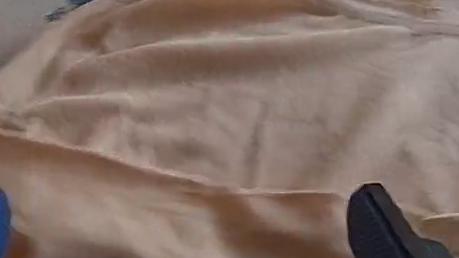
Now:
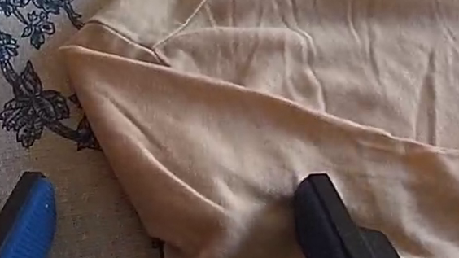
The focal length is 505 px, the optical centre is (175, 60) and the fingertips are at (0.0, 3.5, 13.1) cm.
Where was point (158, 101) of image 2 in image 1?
[11, 160]
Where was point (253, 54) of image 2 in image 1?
[94, 117]
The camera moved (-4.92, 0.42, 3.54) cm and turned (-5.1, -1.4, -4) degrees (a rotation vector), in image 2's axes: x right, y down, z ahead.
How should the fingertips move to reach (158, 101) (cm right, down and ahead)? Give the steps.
Match in image 1: (11, 160)
Lens distortion: too large to triangulate
Depth by eye ≈ 13.3 cm
Right of the camera = (x - centre x) * depth / focal length = (158 - 175) * 13.3 / 505 = -0.4 cm
Down from the camera = (y - centre y) * depth / focal length = (101 - 60) * 13.3 / 505 = 1.1 cm
Offset = (right, down, depth) - fingertips = (-0.4, 1.1, 13.3) - (0.0, 3.5, 13.1) = (-0.4, -2.4, 0.2) cm
Between the fingers? no
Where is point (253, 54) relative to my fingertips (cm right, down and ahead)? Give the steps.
Match in image 1: (94, 117)
Lens distortion: small
Corrected for the turn = (94, 117) rotated by (5.1, 1.4, 4) degrees = (105, 66)
Disparity in x = 105 - 253 = -148 px
Pixels from centre = 105 - 175 = -70 px
Depth = (focal length * move right - pixels from centre * move ahead) / disparity = (505 * (-4.92) - (-70) * 3.54) / (-148) = (-2484.6 - (-247.8)) / (-148) = -2236.8 / (-148) = 15.1 cm
Right of the camera = (x - centre x) * depth / focal length = (253 - 175) * 15.1 / 505 = 2.3 cm
Down from the camera = (y - centre y) * depth / focal length = (54 - 60) * 15.1 / 505 = -0.2 cm
Offset = (right, down, depth) - fingertips = (2.3, -0.2, 15.1) - (0.0, 3.5, 13.1) = (2.3, -3.7, 2.0) cm
Between the fingers? no
